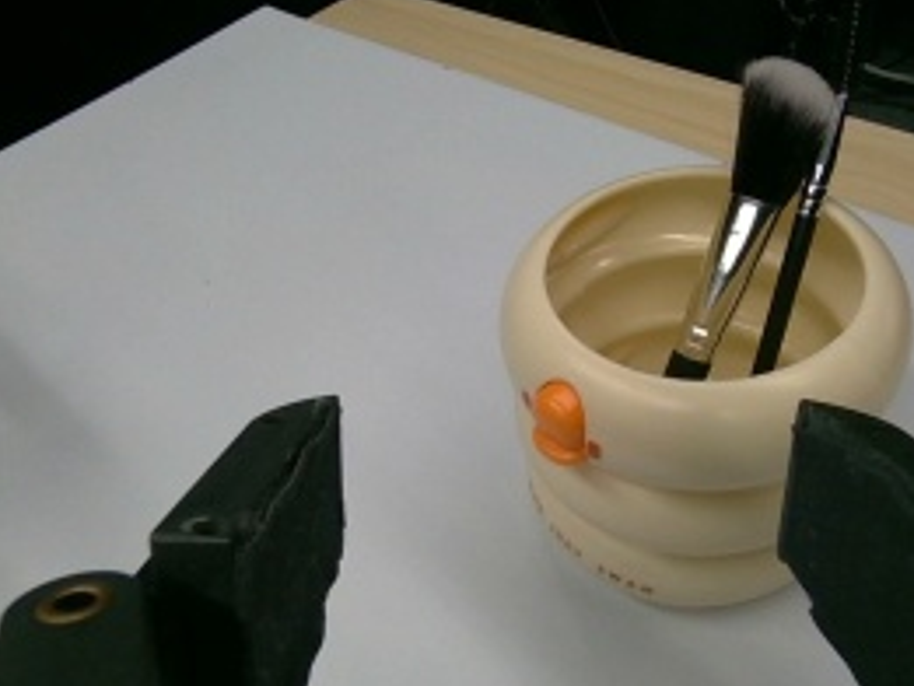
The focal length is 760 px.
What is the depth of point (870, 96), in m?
1.49
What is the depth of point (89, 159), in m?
0.47
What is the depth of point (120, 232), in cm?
41.9
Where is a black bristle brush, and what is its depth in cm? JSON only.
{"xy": [786, 92], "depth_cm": 18.7}
